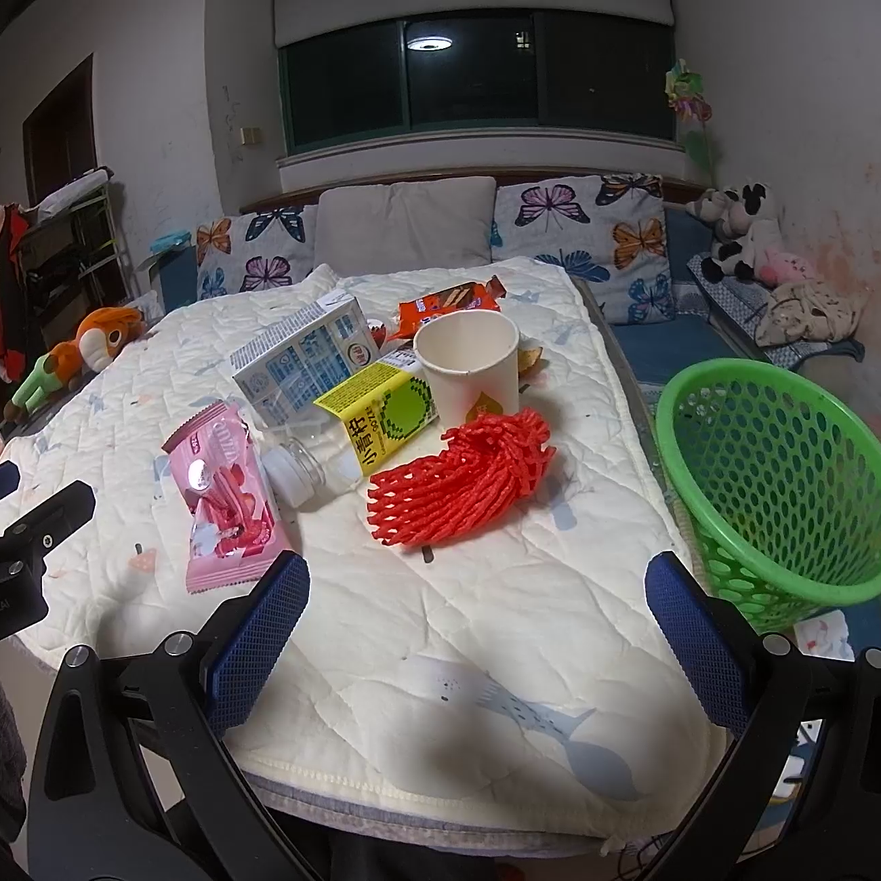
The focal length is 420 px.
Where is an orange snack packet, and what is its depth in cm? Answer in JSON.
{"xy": [472, 295], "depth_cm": 34.0}
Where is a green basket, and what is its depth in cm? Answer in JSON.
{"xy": [791, 493], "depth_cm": 38.6}
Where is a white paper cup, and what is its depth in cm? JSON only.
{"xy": [467, 350], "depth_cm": 28.7}
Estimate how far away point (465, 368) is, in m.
0.292
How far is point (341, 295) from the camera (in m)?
0.290
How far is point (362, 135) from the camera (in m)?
1.704
